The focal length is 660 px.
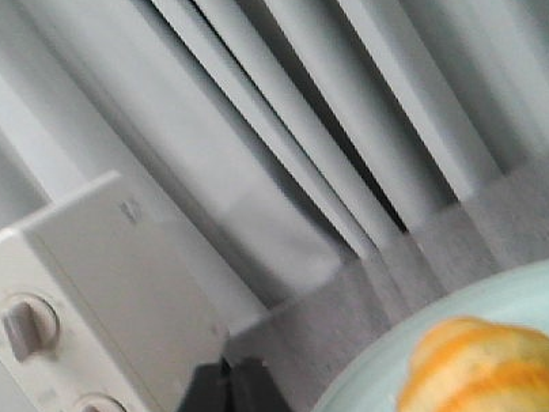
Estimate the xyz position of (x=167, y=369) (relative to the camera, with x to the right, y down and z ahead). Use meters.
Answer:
(-0.072, 0.110, 0.443)

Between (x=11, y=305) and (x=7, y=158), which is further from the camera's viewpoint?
(x=7, y=158)

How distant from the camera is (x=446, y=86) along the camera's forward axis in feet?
2.213

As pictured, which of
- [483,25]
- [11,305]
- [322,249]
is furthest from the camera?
[322,249]

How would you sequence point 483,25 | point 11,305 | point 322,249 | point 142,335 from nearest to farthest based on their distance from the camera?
1. point 11,305
2. point 142,335
3. point 483,25
4. point 322,249

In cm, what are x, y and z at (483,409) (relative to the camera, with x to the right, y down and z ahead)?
(8.1, 8.0, 26.4)

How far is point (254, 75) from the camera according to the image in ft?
2.228

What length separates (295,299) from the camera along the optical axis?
0.684m

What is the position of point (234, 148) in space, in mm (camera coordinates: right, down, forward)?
(-43, -60, 704)

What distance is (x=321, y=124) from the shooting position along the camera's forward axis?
68.7cm

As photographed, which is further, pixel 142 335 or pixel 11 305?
pixel 142 335

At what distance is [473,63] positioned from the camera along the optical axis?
2.207ft

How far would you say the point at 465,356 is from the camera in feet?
0.934

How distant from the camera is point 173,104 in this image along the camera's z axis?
708mm

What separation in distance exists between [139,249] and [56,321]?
0.425 feet

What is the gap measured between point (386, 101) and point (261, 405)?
24.58 inches

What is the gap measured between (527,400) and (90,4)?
1.954ft

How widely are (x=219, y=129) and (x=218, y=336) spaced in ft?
0.786

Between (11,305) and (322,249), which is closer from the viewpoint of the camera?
(11,305)

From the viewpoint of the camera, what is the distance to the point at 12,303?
38.5 cm

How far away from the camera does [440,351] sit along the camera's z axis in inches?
11.73

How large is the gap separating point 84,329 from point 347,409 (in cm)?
15.9

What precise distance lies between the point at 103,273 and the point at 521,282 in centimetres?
25.6
